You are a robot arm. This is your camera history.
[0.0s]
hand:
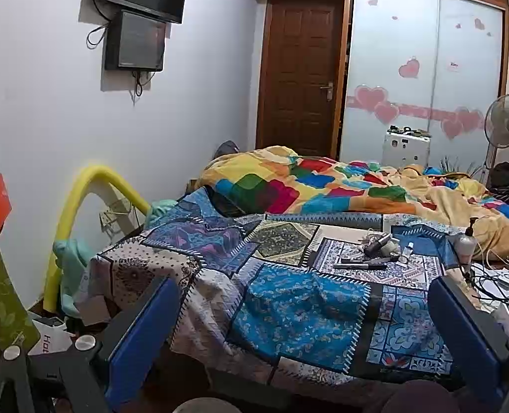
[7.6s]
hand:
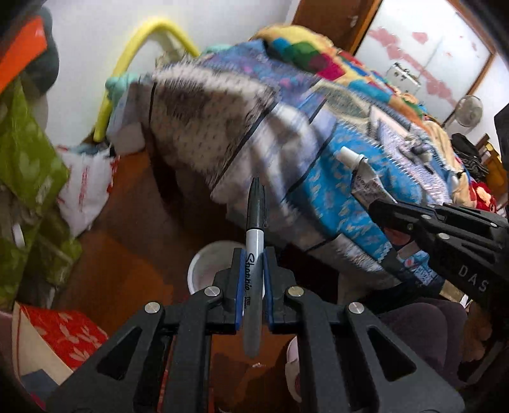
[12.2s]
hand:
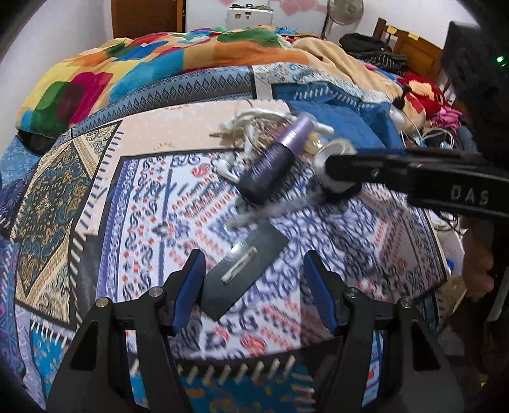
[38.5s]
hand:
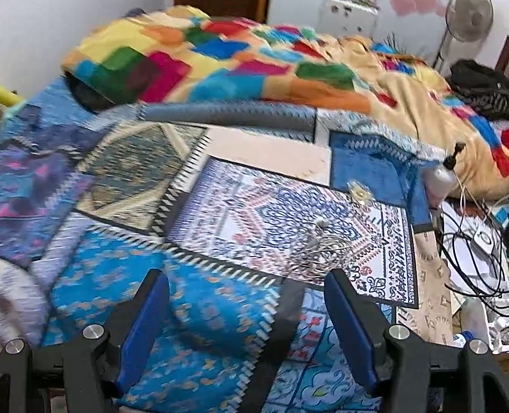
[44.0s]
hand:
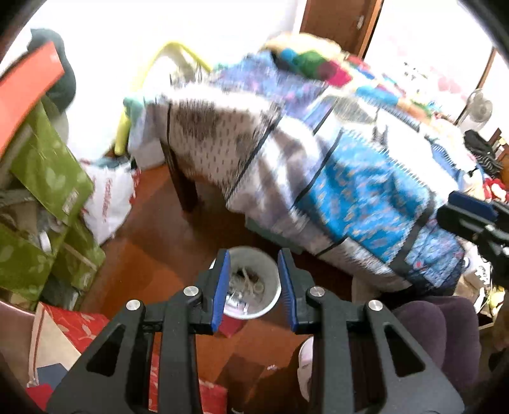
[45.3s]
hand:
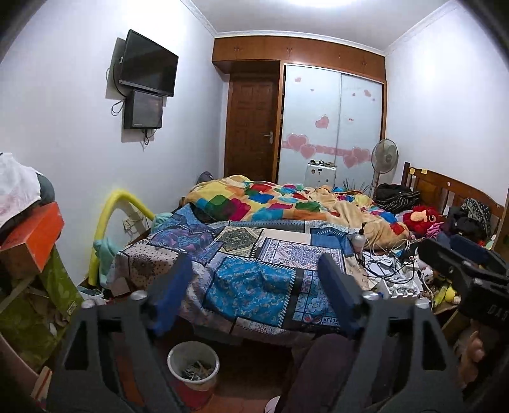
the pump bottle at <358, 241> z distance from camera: 0.8m
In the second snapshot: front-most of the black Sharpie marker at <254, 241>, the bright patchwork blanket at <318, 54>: The black Sharpie marker
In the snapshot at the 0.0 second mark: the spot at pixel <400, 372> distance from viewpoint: 0.5m
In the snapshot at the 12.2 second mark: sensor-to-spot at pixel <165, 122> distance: 0.2m
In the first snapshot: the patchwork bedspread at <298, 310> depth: 0.6m
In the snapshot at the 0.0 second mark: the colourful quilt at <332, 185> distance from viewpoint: 1.2m
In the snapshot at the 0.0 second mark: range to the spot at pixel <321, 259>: 0.7m
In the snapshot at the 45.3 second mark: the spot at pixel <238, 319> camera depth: 0.5m
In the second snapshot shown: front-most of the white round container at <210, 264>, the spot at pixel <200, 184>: The white round container at <210, 264>
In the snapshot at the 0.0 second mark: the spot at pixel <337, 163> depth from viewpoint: 1.6m
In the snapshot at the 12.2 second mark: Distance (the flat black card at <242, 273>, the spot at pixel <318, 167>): 0.1m
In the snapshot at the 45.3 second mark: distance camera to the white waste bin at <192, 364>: 0.6m
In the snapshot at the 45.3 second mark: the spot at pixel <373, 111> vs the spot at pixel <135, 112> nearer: The spot at pixel <135, 112>
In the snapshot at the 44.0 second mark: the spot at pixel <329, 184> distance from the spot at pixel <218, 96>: 0.3m
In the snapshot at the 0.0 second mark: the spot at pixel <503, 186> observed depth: 1.3m
